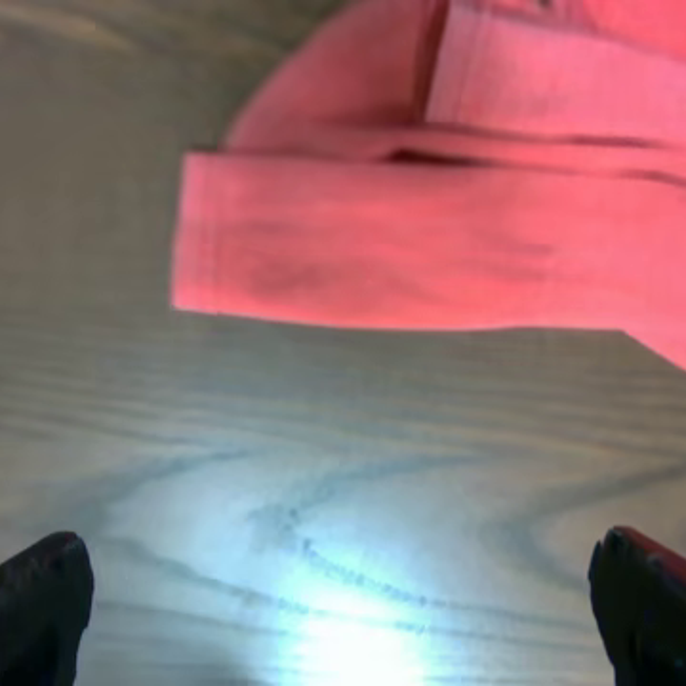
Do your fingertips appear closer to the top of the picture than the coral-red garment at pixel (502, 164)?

No.

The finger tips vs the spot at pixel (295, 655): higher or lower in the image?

Higher.

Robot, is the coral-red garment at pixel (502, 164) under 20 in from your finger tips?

Yes.

